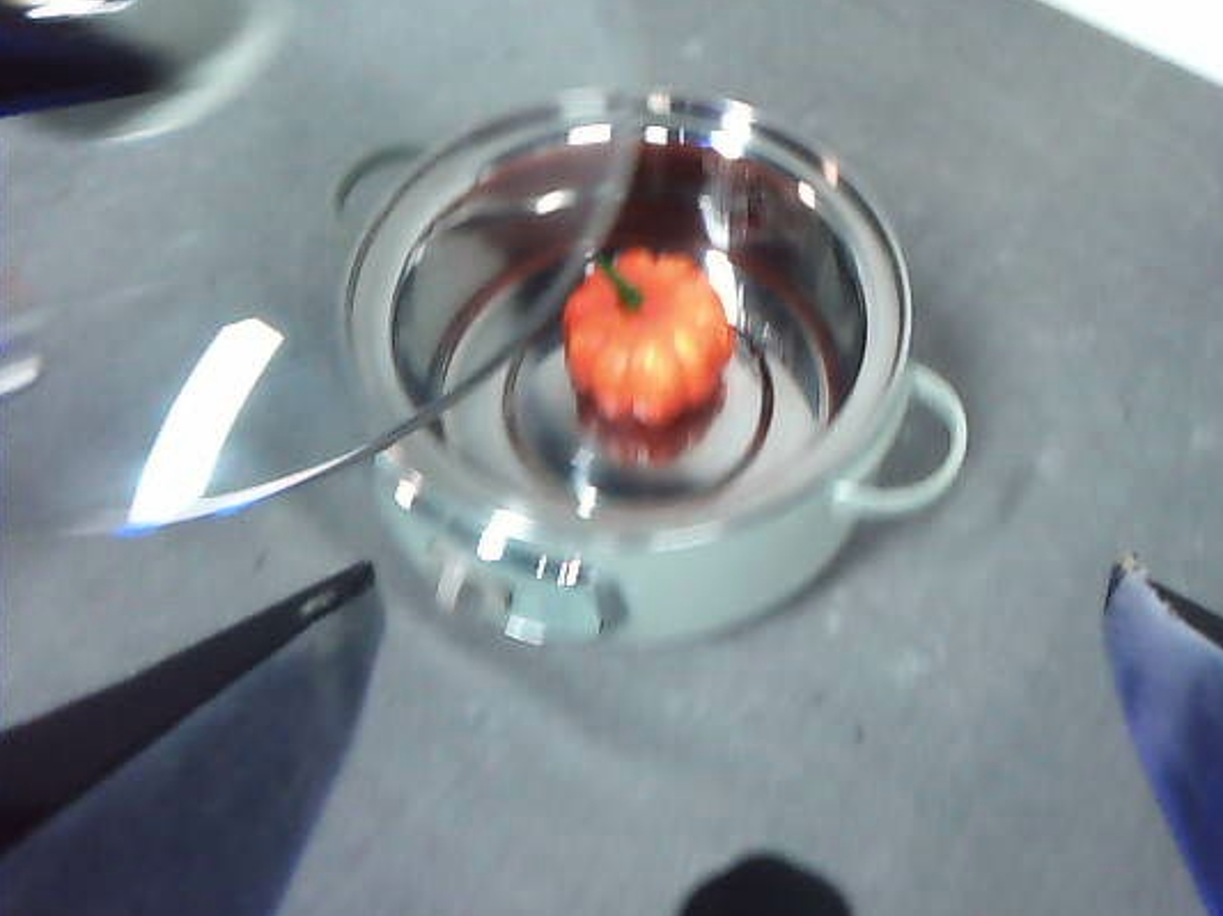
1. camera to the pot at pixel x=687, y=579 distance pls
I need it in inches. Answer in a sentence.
The pot at pixel x=687, y=579 lies at roughly 16.0 in from the camera.
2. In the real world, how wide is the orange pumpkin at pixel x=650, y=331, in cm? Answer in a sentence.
The true width of the orange pumpkin at pixel x=650, y=331 is 7.4 cm.
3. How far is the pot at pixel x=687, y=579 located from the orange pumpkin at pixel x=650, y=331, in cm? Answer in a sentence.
A straight line from the pot at pixel x=687, y=579 to the orange pumpkin at pixel x=650, y=331 would be 11.2 cm long.
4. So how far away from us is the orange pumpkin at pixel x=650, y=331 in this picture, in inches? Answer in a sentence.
Measured from the camera, the orange pumpkin at pixel x=650, y=331 is 17.8 in away.
